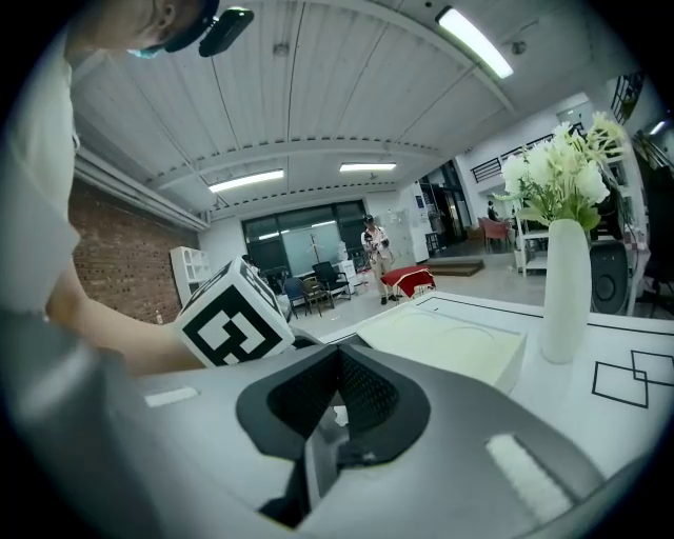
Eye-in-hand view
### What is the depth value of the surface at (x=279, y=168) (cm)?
208.2 centimetres from the camera.

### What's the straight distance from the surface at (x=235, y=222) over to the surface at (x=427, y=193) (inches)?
~213.0 inches

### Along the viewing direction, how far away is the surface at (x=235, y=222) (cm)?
Its depth is about 337.8 centimetres.

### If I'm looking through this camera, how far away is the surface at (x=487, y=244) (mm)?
About 3525 millimetres from the camera.

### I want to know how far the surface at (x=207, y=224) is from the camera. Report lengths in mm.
The camera is 2934 millimetres from the surface at (x=207, y=224).

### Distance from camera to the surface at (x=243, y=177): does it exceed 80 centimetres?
Yes.

